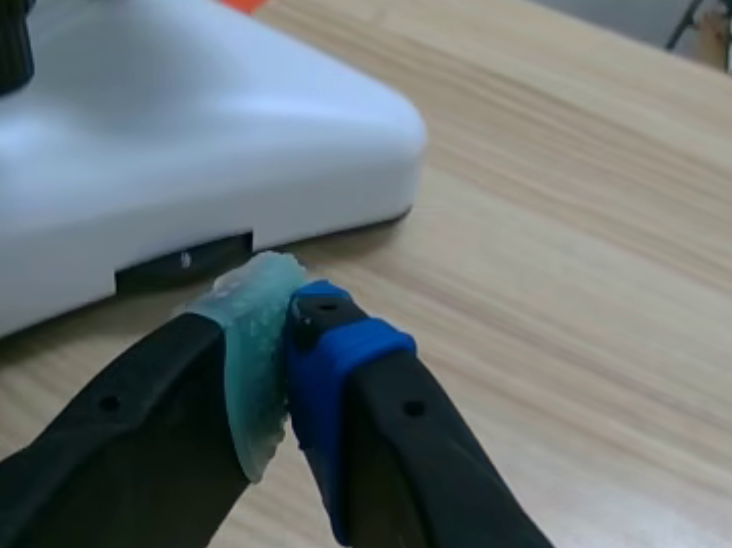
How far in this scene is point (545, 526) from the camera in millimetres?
215

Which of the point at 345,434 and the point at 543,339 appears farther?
the point at 543,339

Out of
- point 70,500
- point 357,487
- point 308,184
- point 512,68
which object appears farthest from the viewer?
point 512,68

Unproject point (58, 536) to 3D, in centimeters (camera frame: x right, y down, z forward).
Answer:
(-2.8, 2.4, 7.2)

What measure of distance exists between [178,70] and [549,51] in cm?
20.7

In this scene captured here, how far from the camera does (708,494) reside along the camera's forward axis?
0.228 meters

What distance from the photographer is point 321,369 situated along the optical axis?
0.105 metres

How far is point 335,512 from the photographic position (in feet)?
0.353

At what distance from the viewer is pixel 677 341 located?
0.267 metres

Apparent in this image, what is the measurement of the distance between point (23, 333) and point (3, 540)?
0.595ft

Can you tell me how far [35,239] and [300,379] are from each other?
118 mm

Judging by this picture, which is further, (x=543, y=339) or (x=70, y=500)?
(x=543, y=339)

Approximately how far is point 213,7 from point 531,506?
0.185 m

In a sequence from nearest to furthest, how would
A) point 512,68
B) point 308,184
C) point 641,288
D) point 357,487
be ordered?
point 357,487 → point 308,184 → point 641,288 → point 512,68

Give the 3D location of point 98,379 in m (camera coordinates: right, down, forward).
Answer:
(-0.032, 0.013, 0.094)

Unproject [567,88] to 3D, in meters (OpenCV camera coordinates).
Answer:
(0.091, -0.083, 0.361)

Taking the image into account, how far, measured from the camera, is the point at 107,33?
0.770 feet

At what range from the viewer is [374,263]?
10.70 inches

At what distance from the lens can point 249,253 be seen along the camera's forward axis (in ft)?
0.822

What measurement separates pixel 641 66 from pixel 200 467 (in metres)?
0.343

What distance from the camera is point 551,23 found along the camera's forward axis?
40.1 cm

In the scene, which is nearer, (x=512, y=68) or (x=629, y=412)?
(x=629, y=412)

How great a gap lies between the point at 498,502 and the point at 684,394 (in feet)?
0.650
